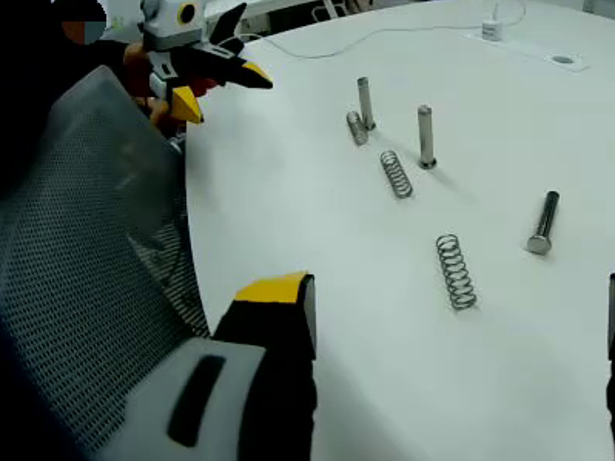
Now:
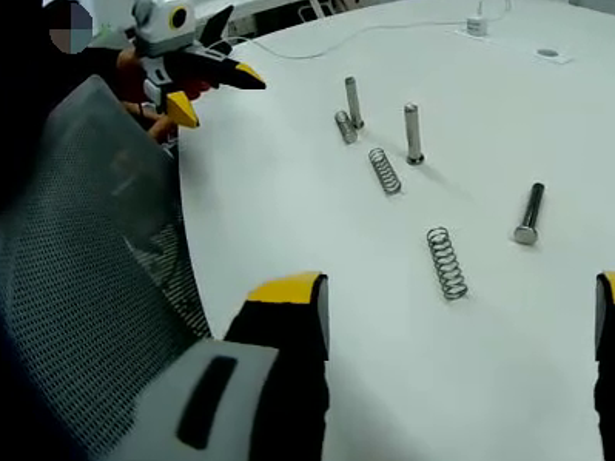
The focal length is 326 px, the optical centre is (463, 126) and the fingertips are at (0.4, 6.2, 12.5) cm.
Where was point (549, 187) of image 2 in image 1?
[562, 196]
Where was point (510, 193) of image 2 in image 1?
[523, 201]
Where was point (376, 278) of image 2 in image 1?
[382, 283]
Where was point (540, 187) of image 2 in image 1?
[554, 195]
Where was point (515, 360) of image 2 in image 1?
[523, 369]
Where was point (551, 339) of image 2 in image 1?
[560, 348]
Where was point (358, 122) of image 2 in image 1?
[369, 123]
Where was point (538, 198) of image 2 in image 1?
[553, 206]
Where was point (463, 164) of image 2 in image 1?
[474, 168]
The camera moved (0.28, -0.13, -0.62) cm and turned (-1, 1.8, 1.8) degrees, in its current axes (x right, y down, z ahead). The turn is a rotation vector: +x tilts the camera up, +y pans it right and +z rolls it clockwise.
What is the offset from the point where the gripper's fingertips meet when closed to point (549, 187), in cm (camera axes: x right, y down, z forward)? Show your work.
In image 1: (562, 196)
Lens distortion: small
Corrected for the turn = (562, 196) rotated by (1, -1.8, -1.8) degrees = (553, 187)
Disparity in x = 553 - 549 = 4 px, too small to triangulate
Estimated depth ~ 27.1 cm
Right of the camera ~ 7.4 cm
Down from the camera ~ 5.3 cm
From the fingertips = (right, down, depth) - fingertips = (7.4, 5.3, 27.1) - (0.4, 6.2, 12.5) = (7.0, -0.9, 14.6) cm
Would closing now pinch that exact spot? no
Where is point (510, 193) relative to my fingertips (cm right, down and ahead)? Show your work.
In image 1: (523, 201)
Lens distortion: small
Corrected for the turn = (523, 201) rotated by (1, -1.8, -1.8) degrees = (514, 193)
Disparity in x = 514 - 510 = 4 px, too small to triangulate
Estimated depth ~ 26.7 cm
Right of the camera = (x - centre x) * depth / focal length = (510 - 463) * 26.7 / 326 = 3.8 cm
Down from the camera = (y - centre y) * depth / focal length = (193 - 126) * 26.7 / 326 = 5.5 cm
From the fingertips = (right, down, depth) - fingertips = (3.8, 5.5, 26.7) - (0.4, 6.2, 12.5) = (3.4, -0.7, 14.2) cm
Would closing now pinch that exact spot? no
